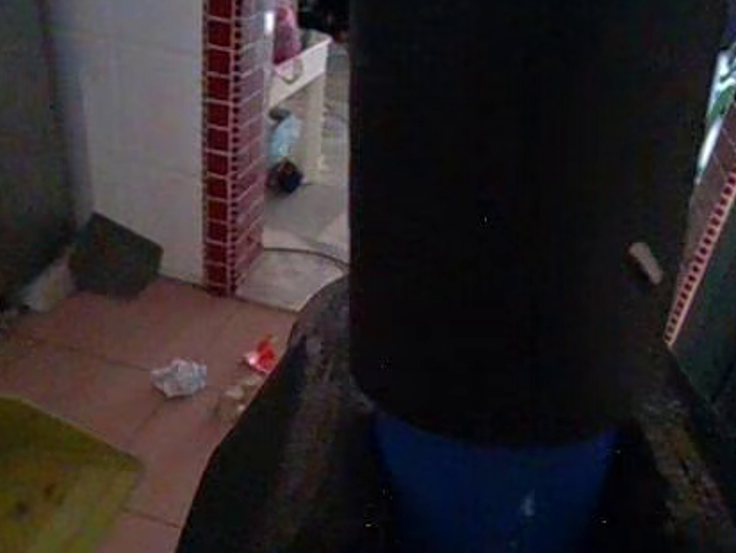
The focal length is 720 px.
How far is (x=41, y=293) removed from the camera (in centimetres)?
133.8

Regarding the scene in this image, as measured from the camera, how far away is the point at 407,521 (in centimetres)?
6.6

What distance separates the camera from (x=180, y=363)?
124.1cm

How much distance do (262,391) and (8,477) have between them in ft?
3.62

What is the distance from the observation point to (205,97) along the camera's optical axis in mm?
1278

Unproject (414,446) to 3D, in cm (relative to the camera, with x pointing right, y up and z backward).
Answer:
(0.4, -1.5, -6.2)

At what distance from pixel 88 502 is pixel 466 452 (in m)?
1.06

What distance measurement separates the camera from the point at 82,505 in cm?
99.9

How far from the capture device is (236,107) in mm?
1272

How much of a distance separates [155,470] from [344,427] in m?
1.09

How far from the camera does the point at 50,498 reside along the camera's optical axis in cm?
100.1

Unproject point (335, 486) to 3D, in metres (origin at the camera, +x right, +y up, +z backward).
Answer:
(-0.003, -0.017, -0.059)

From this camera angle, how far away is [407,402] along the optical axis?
0.06 m

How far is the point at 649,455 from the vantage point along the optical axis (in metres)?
0.06

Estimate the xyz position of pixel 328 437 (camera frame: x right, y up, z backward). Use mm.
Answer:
(-3, -14, -63)
